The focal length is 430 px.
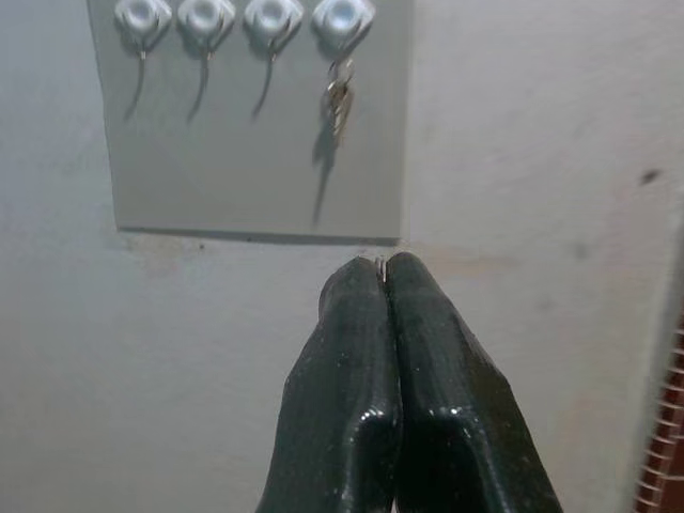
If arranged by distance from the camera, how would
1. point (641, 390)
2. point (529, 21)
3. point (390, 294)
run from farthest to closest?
point (641, 390) > point (529, 21) > point (390, 294)

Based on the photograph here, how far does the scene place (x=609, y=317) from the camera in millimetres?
427

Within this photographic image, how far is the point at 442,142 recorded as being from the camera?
39.7 centimetres

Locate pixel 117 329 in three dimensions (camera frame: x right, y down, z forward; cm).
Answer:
(-25.6, 9.0, 48.7)

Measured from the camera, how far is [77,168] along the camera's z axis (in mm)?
440

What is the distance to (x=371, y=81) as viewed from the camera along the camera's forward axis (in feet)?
1.26

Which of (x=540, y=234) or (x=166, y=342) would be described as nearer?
(x=540, y=234)

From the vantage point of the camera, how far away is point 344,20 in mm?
370

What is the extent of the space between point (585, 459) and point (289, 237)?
0.40m

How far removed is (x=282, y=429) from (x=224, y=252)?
0.40 meters

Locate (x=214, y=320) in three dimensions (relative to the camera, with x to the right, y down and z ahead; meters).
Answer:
(-0.140, 0.075, 0.470)

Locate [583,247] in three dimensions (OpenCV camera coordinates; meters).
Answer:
(0.230, -0.003, 0.412)

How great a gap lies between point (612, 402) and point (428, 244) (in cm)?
26.1

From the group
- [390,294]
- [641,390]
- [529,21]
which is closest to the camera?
[390,294]

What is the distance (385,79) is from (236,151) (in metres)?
0.15

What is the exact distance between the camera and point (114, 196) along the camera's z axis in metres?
0.44

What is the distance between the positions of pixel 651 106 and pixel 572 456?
1.199 feet

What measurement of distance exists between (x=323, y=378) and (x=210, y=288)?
1.386 feet

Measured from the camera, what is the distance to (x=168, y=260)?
45.6 cm

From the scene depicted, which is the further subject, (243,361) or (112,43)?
(243,361)

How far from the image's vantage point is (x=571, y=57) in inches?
14.66

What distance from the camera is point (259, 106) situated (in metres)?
0.40
